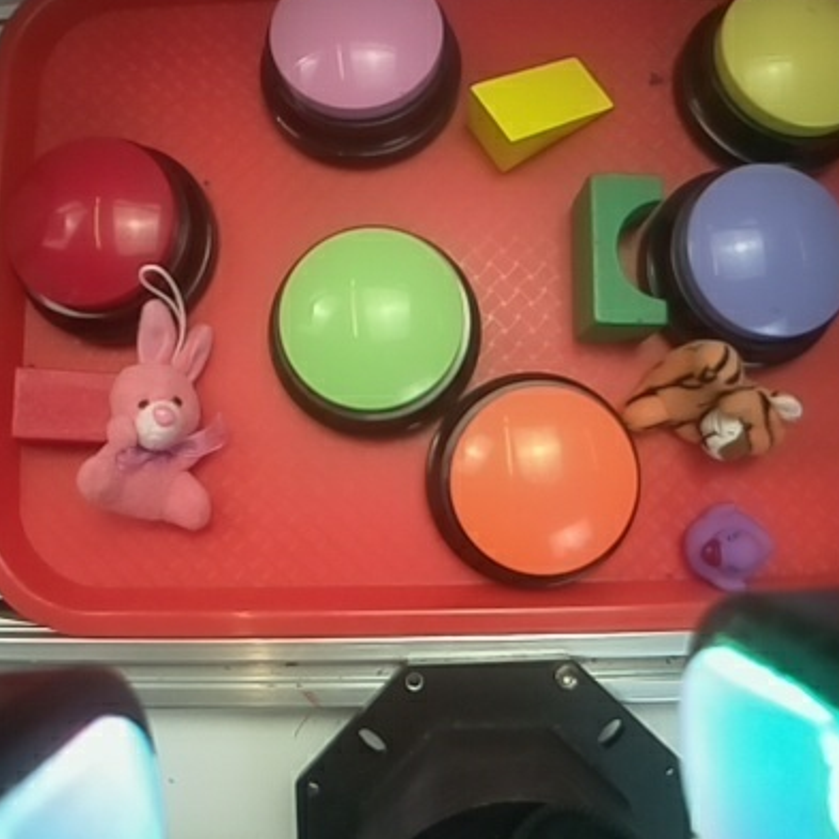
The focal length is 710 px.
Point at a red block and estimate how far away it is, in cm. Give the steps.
Position in the image: (52, 402)
Edges: (14, 403), (108, 409)
Span in the image = √((108 - 14)² + (409 - 403)²) = 94 px
Real span ≈ 4.0 cm
Distance = focal length · real span / span in the image = 710 · 4.0 / 94 = 30.2 cm
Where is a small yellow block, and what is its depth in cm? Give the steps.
Position in the image: (541, 109)
Edges: (515, 74), (556, 141)
Span in the image = √((556 - 515)² + (141 - 74)²) = 79 px
Real span ≈ 3.3 cm
Distance = focal length · real span / span in the image = 710 · 3.3 / 79 = 29.7 cm
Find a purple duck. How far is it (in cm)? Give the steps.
Position in the image: (729, 545)
Edges: (694, 523), (756, 572)
Span in the image = √((756 - 694)² + (572 - 523)²) = 79 px
Real span ≈ 3.2 cm
Distance = focal length · real span / span in the image = 710 · 3.2 / 79 = 28.8 cm
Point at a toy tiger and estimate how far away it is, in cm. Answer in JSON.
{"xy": [707, 396], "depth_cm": 27.5}
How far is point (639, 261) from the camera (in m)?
0.294
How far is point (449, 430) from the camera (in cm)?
28.4
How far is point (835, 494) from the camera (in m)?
0.300
